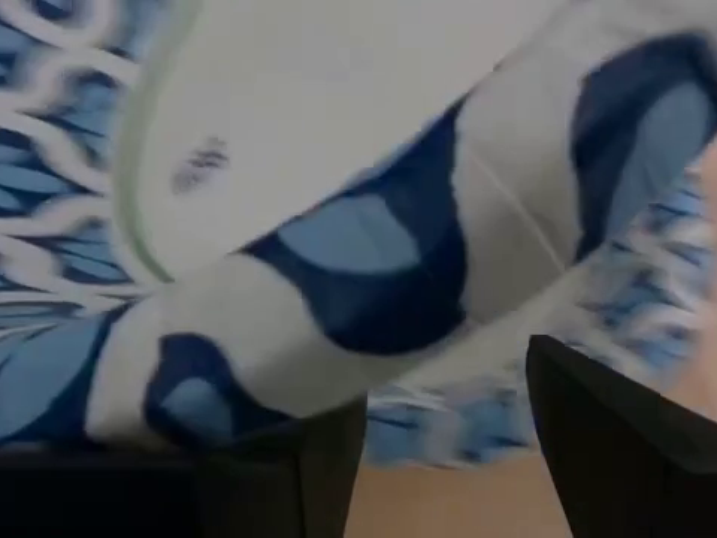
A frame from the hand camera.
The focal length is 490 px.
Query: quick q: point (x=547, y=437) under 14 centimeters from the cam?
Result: yep
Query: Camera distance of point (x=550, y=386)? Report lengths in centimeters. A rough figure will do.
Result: 9 centimeters
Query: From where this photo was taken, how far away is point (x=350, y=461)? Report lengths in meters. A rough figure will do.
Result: 0.09 meters
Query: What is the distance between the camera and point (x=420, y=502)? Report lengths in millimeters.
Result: 169 millimeters
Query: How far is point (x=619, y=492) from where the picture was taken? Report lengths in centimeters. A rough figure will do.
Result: 7 centimeters
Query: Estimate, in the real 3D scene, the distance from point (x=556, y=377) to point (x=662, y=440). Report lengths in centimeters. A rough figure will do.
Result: 3 centimeters
